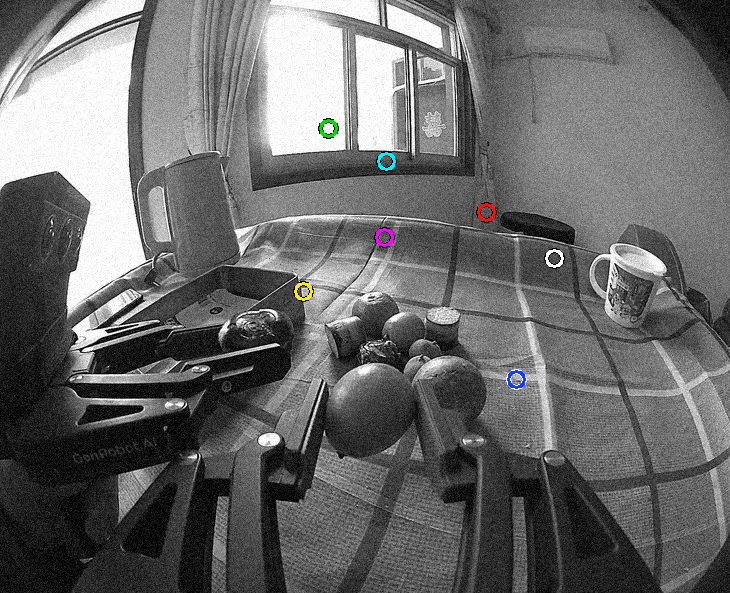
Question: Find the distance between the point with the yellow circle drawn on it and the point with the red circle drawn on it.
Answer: Close to 2278 mm.

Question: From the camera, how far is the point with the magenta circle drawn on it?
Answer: Roughly 470 mm from the viewpoint.

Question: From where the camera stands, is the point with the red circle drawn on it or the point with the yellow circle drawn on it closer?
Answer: The point with the yellow circle drawn on it, it seems.

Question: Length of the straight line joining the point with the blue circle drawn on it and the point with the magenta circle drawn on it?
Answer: About 332 mm.

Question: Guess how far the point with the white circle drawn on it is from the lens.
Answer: I'd estimate 375 mm.

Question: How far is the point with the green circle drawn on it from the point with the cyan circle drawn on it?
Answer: Somewhere around 443 mm.

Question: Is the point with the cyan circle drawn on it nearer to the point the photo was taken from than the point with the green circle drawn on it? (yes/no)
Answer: no

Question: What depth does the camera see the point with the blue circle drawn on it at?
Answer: Around 216 mm.

